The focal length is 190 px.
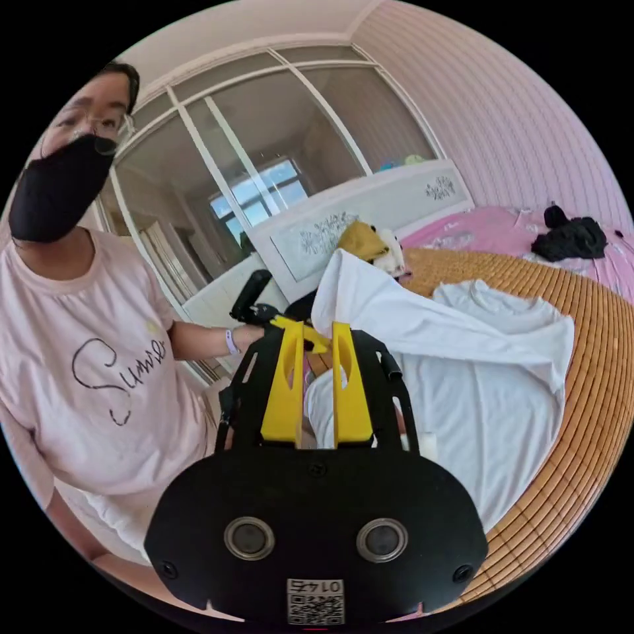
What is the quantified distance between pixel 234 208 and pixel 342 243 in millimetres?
734

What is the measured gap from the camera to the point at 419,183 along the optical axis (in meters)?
1.015

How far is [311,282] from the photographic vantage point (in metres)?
1.115

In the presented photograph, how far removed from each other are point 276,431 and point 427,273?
79.2 centimetres

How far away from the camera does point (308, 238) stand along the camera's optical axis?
3.432 feet

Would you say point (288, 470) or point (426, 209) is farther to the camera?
point (426, 209)

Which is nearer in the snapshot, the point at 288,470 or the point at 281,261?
the point at 288,470

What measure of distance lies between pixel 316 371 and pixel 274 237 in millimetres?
845

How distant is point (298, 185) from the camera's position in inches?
41.07

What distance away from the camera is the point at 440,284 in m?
0.538

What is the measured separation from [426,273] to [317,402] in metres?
0.640

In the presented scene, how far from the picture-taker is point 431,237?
3.197 feet

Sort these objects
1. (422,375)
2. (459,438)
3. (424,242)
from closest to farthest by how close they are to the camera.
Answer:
1. (459,438)
2. (422,375)
3. (424,242)

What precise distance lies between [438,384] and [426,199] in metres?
1.419

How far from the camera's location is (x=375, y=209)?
104.8 cm

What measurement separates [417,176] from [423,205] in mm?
241

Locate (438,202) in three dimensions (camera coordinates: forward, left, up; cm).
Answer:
(106.0, -95.5, 92.2)

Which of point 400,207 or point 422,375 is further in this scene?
point 400,207

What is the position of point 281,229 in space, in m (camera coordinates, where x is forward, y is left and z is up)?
(1.011, 0.196, 0.549)

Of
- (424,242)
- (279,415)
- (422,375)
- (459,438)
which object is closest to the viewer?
(279,415)

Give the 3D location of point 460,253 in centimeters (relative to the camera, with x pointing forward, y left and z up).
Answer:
(64.5, -65.6, 30.6)

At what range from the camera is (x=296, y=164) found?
3.333 ft

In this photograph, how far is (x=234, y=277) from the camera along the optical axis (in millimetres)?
1165
